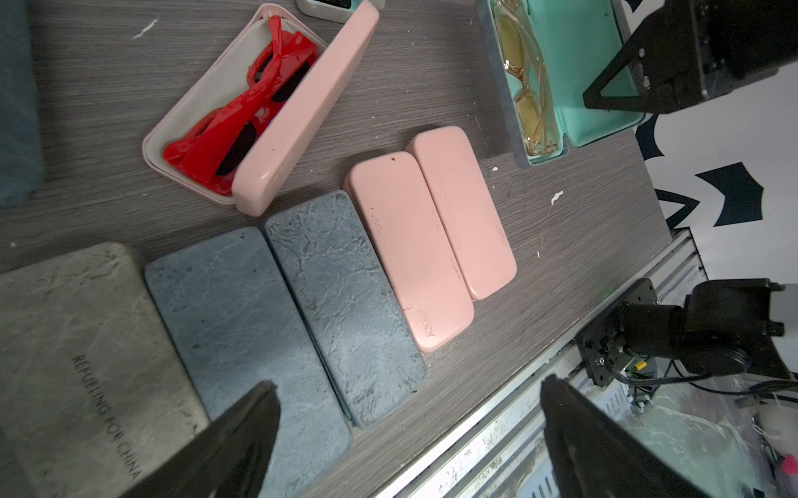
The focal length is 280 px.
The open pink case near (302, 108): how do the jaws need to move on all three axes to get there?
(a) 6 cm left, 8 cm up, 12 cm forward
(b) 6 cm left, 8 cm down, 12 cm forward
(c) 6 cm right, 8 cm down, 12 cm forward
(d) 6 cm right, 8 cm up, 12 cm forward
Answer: (a)
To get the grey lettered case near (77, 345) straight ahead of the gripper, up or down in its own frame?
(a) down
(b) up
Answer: (a)
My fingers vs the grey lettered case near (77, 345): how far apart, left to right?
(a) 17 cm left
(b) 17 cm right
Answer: (a)
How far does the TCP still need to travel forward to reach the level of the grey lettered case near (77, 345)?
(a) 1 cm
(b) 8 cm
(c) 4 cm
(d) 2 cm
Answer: (c)
